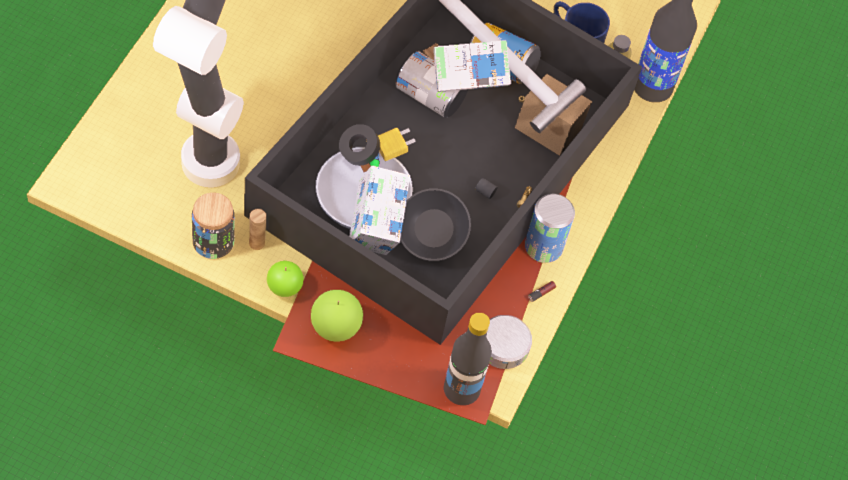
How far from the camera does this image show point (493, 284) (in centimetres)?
294.4

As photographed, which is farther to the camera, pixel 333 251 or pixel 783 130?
pixel 783 130

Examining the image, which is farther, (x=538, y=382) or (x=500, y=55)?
(x=538, y=382)

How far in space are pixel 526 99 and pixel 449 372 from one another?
21.07 inches

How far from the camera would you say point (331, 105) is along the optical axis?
2993 millimetres

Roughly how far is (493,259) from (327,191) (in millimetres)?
322

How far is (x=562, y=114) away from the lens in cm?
301.8

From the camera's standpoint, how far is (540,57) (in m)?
3.18

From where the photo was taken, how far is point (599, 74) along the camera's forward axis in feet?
10.22

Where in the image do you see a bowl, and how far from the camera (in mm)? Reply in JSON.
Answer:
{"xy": [435, 224], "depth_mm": 2956}

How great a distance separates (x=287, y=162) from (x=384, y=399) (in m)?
0.78

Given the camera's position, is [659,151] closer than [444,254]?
No

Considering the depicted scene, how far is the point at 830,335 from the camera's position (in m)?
3.75

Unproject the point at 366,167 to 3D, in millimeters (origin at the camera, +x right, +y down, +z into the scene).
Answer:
(-97, -122, 2986)

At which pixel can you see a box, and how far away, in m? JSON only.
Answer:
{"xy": [379, 209], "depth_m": 2.845}

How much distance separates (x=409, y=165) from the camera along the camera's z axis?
9.983 ft

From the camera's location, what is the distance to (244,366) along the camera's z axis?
3.58 meters

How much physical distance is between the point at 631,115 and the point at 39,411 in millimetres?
1302

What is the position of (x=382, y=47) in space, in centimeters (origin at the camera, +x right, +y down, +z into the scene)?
(-7.2, -33.2, 305.7)
